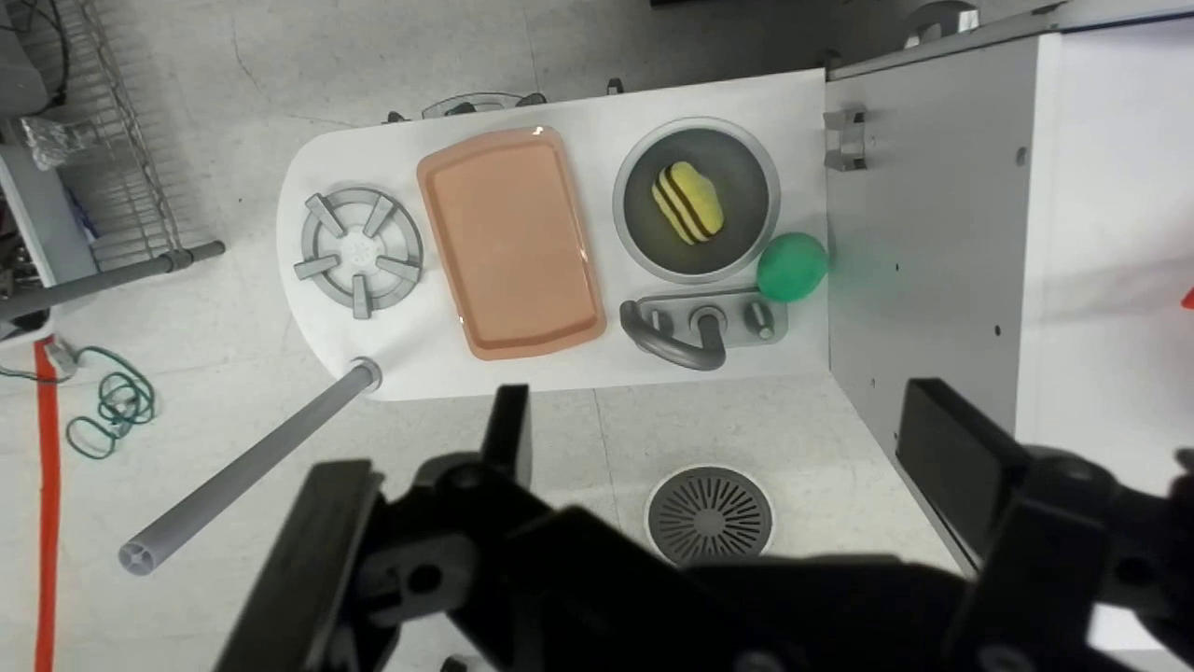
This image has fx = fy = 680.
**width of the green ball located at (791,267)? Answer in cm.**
6.1

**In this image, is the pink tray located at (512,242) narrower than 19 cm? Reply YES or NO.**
YES

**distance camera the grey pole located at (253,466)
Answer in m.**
0.569

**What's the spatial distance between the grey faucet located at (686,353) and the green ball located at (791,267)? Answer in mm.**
156

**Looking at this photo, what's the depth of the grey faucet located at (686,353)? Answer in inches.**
22.4

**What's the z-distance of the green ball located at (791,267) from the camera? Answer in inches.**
25.4

